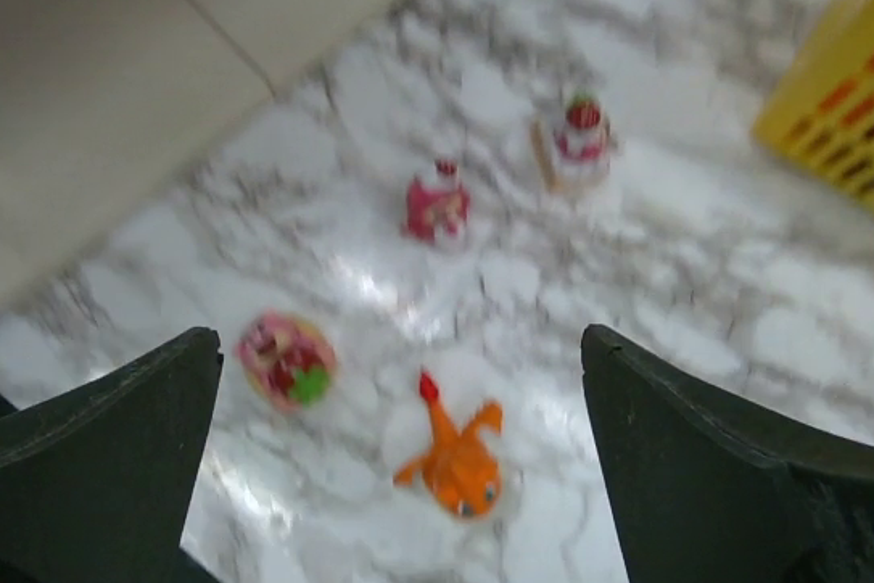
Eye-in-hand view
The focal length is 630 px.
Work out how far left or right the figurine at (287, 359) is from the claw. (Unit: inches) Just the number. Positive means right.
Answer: -2.8
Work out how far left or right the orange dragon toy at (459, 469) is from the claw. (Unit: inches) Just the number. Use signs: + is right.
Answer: 1.1
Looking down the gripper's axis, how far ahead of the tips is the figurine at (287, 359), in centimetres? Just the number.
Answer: 10.7
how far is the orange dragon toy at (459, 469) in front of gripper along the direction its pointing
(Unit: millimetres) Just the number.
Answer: 54
